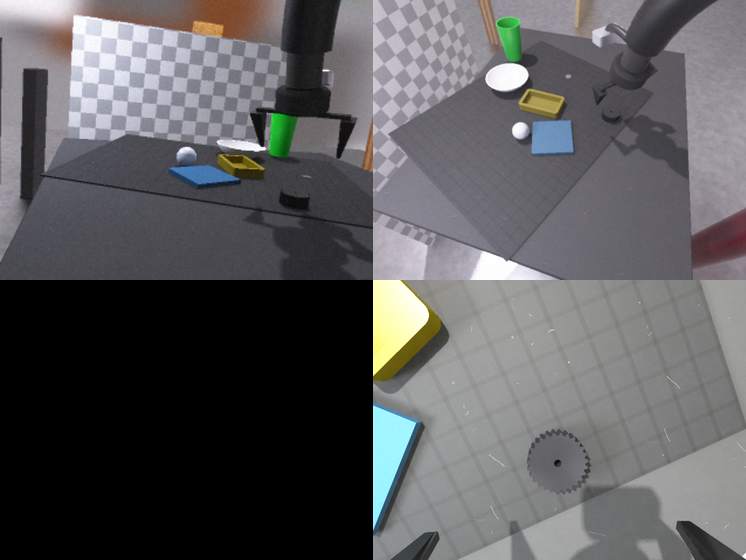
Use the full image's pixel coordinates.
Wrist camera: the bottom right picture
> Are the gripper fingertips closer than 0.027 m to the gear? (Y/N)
N
